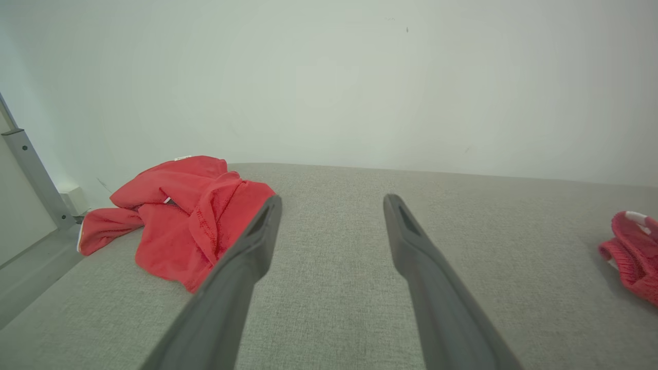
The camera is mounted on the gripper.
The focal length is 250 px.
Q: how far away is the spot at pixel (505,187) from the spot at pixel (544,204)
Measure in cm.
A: 6.1 centimetres.
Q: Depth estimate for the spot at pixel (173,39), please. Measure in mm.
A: 545 millimetres.
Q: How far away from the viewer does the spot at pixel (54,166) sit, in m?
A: 0.741 metres.
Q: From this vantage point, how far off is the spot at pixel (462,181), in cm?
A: 41.4 centimetres.
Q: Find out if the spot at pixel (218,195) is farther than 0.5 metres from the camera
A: No.
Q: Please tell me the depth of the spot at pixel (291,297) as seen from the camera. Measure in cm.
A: 22.1 centimetres.
